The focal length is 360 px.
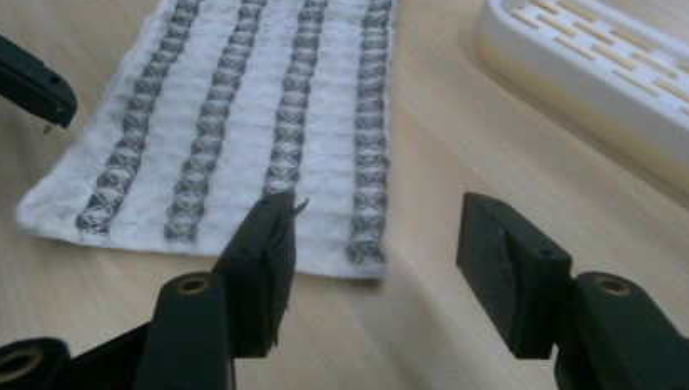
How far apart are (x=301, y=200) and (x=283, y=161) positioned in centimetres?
2.1

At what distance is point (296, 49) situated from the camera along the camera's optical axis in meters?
0.188

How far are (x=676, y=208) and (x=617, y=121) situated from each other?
42mm

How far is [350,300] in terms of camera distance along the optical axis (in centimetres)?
13.1

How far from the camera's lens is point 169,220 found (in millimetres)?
141

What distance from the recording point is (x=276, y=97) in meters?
0.171

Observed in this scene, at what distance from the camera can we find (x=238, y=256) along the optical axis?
0.223ft

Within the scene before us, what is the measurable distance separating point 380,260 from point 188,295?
0.082 m

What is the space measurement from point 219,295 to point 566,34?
205 millimetres

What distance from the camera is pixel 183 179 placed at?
5.88 inches

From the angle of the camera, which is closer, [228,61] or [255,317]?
[255,317]

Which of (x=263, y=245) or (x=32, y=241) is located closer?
(x=263, y=245)

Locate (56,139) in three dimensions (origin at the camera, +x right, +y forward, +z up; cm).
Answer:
(-13.4, 16.7, 2.6)

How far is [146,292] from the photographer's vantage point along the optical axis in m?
0.133

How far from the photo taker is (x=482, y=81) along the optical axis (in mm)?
182

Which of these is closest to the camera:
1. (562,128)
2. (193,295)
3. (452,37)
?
(193,295)

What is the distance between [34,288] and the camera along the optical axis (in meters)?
0.134

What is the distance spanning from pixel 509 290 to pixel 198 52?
18.1cm

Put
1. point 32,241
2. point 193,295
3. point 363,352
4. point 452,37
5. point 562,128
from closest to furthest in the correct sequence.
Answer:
1. point 193,295
2. point 363,352
3. point 32,241
4. point 562,128
5. point 452,37

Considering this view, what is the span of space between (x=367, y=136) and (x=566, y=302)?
0.352ft

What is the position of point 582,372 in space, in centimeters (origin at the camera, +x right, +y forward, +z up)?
(4.1, 6.2, -3.0)

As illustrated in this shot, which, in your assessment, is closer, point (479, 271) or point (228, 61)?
point (479, 271)

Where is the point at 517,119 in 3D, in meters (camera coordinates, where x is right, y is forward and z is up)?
(0.081, 0.170, 0.035)
